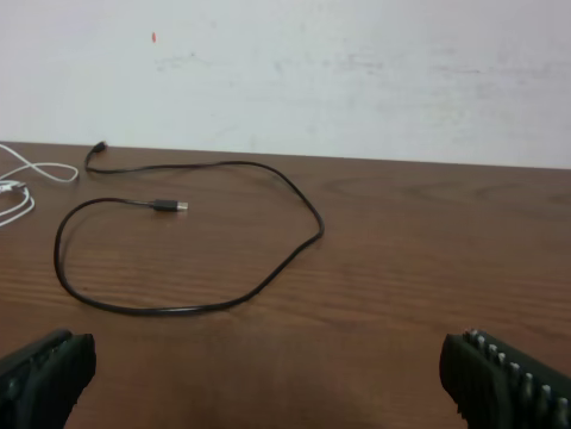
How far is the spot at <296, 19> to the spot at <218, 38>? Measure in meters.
Approximately 0.111 m
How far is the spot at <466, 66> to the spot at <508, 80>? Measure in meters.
Approximately 0.065 m
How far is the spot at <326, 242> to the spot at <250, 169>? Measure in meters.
Approximately 0.200 m
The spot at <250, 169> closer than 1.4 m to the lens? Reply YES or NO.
YES
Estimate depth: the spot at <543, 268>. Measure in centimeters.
Approximately 40.4 cm
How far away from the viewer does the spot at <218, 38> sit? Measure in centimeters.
Approximately 53.6 cm
